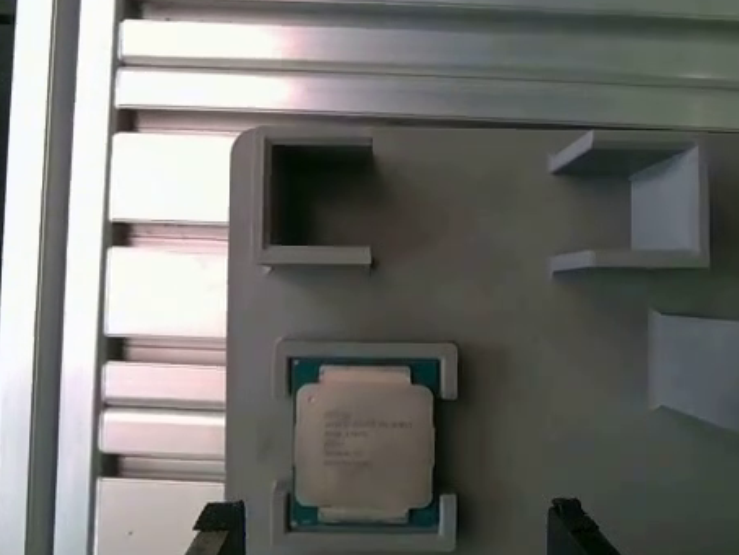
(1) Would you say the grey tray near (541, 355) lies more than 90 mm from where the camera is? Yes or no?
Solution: yes
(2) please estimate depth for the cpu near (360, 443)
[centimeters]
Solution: approximately 20.0 cm
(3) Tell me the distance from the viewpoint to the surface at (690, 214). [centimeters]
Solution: approximately 18.1 cm
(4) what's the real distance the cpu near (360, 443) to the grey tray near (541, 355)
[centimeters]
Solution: approximately 6.7 cm
